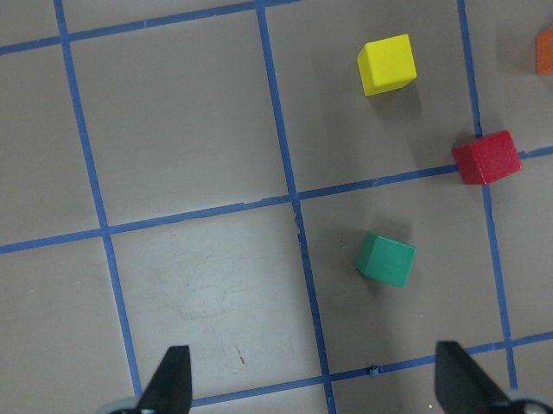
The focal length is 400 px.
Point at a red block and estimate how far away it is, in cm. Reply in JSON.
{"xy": [486, 159], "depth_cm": 46.4}
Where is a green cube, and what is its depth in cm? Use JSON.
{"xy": [386, 259], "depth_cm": 46.4}
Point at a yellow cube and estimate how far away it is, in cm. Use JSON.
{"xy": [384, 60], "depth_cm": 44.8}
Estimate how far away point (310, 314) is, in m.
0.523
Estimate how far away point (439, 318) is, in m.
0.530
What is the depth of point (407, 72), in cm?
45.0
